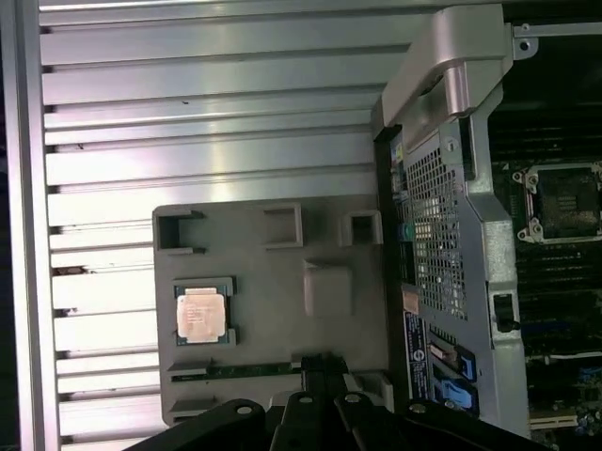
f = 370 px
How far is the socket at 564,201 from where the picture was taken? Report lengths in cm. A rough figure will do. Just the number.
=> 35
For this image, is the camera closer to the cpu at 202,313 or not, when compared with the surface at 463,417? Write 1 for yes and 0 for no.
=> 0
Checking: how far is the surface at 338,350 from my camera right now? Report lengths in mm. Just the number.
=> 352
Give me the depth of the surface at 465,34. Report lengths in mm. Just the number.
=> 201
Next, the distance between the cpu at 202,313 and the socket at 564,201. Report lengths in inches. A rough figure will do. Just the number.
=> 14
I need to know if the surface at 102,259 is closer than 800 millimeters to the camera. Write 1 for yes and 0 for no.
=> 1
